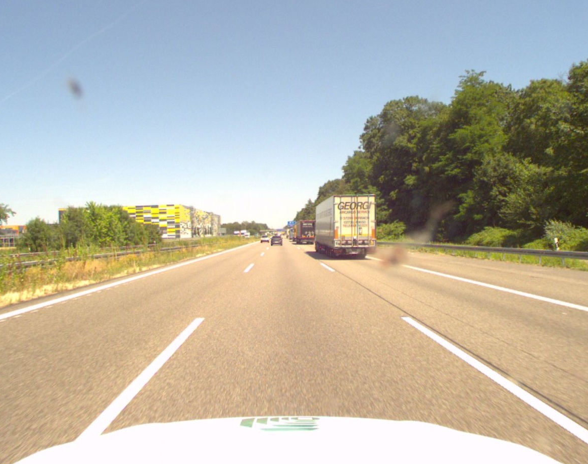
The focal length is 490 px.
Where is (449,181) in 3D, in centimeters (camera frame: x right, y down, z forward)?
(2458, -787, 7816)

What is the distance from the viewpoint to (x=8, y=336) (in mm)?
7332

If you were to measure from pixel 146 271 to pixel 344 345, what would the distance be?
16280 millimetres

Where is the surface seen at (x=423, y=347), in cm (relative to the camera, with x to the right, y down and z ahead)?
(170, 150, 653)

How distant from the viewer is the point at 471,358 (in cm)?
596

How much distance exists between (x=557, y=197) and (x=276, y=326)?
55.9m

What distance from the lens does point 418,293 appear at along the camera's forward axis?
12570 millimetres

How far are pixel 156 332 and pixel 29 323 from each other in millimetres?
2703

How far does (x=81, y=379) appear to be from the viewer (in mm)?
5186

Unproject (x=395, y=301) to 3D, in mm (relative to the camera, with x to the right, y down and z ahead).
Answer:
(2262, 1534, 10974)

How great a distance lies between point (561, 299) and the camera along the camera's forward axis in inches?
441

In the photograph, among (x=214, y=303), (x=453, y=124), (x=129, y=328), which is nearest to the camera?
(x=129, y=328)

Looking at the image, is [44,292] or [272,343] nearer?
[272,343]

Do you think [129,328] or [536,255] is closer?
[129,328]

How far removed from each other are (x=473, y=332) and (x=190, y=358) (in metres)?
4.30

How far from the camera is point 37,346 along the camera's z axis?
666 cm

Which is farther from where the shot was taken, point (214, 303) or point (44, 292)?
point (44, 292)

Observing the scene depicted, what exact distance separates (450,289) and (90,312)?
9.01m

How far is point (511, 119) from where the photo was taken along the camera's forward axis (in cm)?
8090

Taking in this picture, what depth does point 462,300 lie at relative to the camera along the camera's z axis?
11.1m

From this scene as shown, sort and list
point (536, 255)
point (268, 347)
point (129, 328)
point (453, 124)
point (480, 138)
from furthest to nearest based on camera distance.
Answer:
point (453, 124), point (480, 138), point (536, 255), point (129, 328), point (268, 347)

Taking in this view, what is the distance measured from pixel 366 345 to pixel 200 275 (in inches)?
518

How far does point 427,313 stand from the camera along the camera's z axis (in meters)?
9.33
